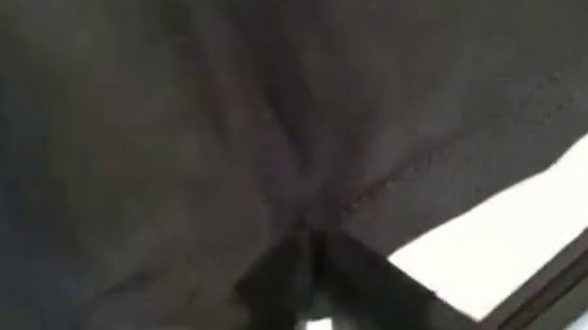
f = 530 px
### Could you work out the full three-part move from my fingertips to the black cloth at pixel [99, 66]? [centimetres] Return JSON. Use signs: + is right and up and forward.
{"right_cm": -4.4, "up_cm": 3.6, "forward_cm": 1.2}

